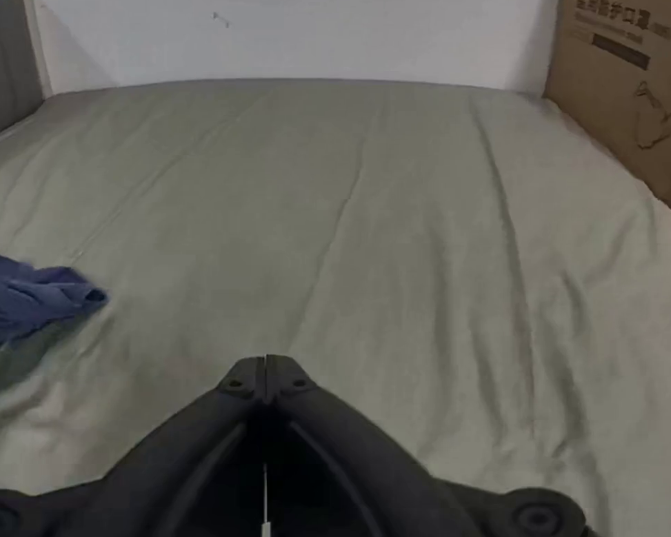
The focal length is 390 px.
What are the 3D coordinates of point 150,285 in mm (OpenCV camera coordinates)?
(-186, 22, 370)

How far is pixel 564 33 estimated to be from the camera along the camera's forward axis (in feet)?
2.673

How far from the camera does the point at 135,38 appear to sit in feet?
2.715

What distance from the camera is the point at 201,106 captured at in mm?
755

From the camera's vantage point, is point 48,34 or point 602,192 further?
point 48,34

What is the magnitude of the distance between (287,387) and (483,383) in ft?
0.888

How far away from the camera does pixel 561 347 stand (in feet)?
1.122

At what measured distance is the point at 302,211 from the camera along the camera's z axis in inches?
18.85

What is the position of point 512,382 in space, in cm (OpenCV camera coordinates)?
(15.5, 10.1, 31.7)

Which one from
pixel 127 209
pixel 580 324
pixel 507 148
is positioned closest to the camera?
pixel 580 324

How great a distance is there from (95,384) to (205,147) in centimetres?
44.8

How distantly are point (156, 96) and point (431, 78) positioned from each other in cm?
71.6

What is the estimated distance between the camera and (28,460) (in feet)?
0.715

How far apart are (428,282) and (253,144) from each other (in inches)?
15.12

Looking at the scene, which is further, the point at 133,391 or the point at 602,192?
the point at 602,192

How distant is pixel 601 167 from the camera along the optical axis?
62.9 cm

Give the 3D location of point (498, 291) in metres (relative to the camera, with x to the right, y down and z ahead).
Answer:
(0.172, 0.028, 0.396)

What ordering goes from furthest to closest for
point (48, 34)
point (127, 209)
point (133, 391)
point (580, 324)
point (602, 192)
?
point (48, 34), point (602, 192), point (127, 209), point (580, 324), point (133, 391)

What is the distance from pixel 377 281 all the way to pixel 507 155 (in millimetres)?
401

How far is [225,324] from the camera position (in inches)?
13.59

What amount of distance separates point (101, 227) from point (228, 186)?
7.20 inches

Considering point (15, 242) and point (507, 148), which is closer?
point (15, 242)

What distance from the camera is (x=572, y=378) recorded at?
12.49 inches
